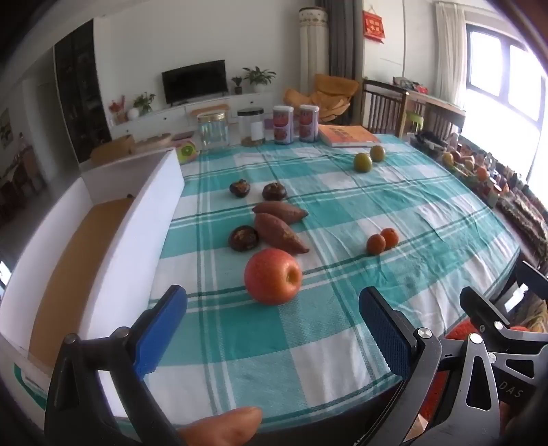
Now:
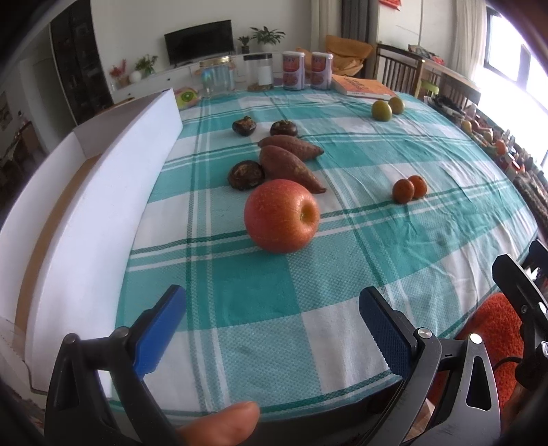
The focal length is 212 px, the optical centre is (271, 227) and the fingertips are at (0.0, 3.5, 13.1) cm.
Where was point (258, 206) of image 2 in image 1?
[254, 273]
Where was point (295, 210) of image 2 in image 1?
[282, 275]
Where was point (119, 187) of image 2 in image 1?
[138, 248]
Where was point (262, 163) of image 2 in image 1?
[256, 228]
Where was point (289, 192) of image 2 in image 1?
[277, 262]
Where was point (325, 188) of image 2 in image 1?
[309, 248]
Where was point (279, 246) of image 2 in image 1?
[271, 301]
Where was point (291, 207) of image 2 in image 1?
[279, 273]
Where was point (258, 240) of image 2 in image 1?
[255, 295]
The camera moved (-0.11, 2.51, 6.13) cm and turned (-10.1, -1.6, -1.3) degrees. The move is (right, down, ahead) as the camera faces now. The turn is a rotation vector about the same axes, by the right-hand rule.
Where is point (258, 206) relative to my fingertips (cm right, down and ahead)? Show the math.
Same point in image 1: (254, 273)
Lens distortion: small
Without the rotation = (254, 273) rotated by (10.1, 1.6, 1.3) degrees = (260, 235)
Disparity in y = 235 − 206 = 29 px
Pixels from centre = 235 − 227 = 8 px
Depth = (focal length × move down − pixels from centre × move ahead) / disparity = (212 × 2.51 − 8 × 6.13) / 29 = (532.12 − 49.04) / 29 = 483.08 / 29 = 16.7 cm
Right of the camera = (x − centre x) × depth / focal length = (258 − 271) × 16.7 / 212 = -1.0 cm
Down from the camera = (y − centre y) × depth / focal length = (206 − 227) × 16.7 / 212 = -1.7 cm
From the fingertips = (right, down, depth) − fingertips = (-1.0, -1.7, 16.7) − (0.0, 3.5, 13.1) = (-1.0, -5.2, 3.6) cm
Between the fingers? no
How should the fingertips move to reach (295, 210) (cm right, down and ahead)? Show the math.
Same point in image 1: (282, 275)
Lens distortion: small
Without the rotation = (282, 275) rotated by (10.1, 1.6, 1.3) degrees = (287, 237)
Disparity in y = 237 − 210 = 27 px
Pixels from centre = 237 − 227 = 10 px
Depth = (focal length × move down − pixels from centre × move ahead) / disparity = (212 × 2.51 − 10 × 6.13) / 27 = (532.12 − 61.3) / 27 = 470.82 / 27 = 17.4 cm
Right of the camera = (x − centre x) × depth / focal length = (295 − 271) × 17.4 / 212 = 2.0 cm
Down from the camera = (y − centre y) × depth / focal length = (210 − 227) × 17.4 / 212 = -1.4 cm
From the fingertips = (right, down, depth) − fingertips = (2.0, -1.4, 17.4) − (0.0, 3.5, 13.1) = (2.0, -4.9, 4.3) cm
Between the fingers? no
